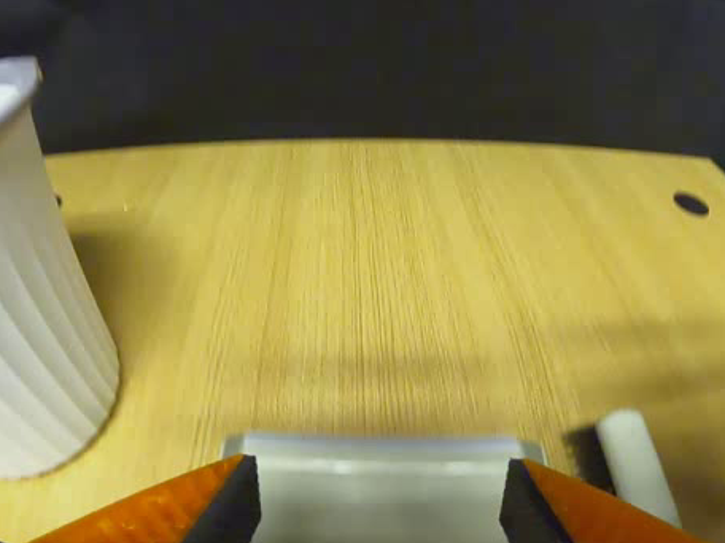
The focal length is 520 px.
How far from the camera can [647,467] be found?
20.2cm

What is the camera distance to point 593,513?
10.3cm

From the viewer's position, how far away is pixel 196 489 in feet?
0.39

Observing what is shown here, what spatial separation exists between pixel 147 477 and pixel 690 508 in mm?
311

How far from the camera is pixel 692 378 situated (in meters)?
0.29

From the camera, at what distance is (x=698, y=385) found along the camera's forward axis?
28.8 centimetres

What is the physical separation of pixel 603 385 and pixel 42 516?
0.35m

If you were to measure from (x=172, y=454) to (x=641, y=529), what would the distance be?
0.24m

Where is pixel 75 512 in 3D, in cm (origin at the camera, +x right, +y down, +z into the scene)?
(-16.0, 15.1, 22.0)

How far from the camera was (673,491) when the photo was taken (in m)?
0.23

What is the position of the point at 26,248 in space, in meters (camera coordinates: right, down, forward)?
(-0.145, -0.011, 0.185)

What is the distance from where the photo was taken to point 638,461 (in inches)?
8.11

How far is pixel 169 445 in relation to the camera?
0.26 metres
